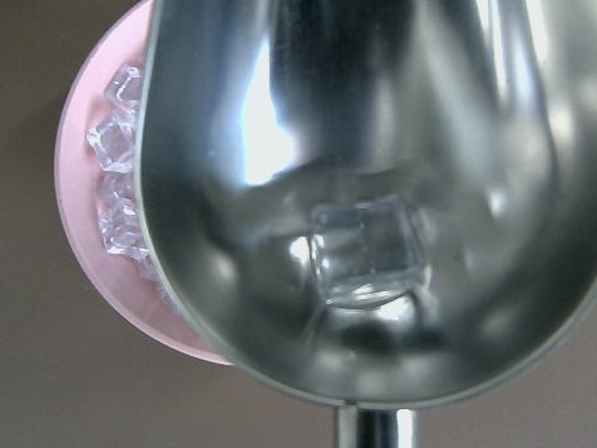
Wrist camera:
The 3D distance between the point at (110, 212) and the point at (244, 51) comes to 18.9 centimeters.
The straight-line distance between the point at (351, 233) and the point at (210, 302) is 3.5 centimeters.
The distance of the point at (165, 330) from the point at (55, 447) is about 13.7 centimeters.
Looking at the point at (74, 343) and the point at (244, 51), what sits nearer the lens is the point at (244, 51).
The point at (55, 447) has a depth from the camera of 35.1 centimeters.
